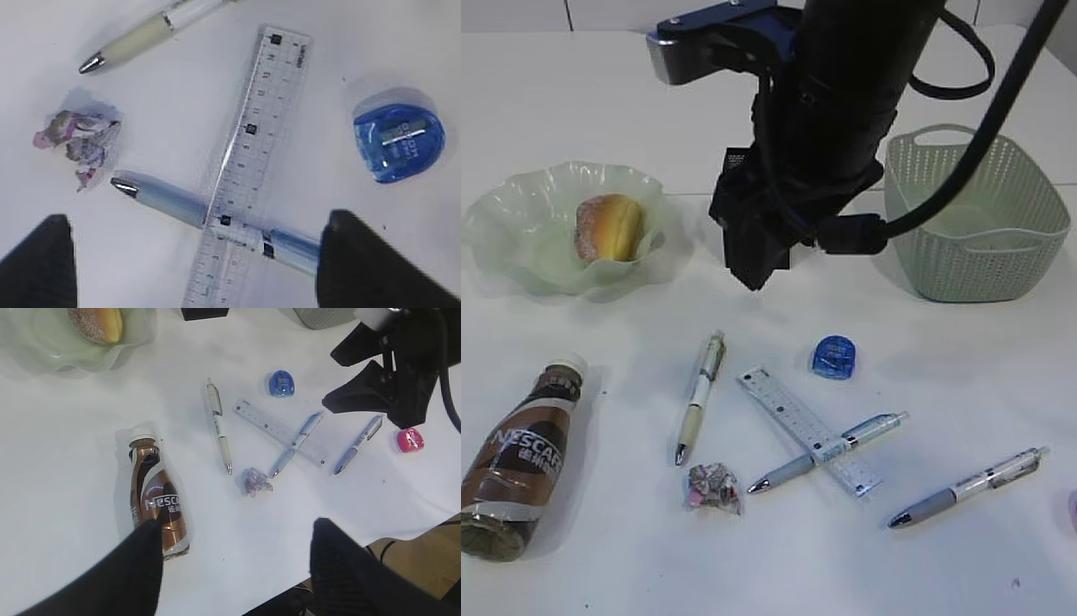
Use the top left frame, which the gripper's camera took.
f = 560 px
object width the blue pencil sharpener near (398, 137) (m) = 0.042
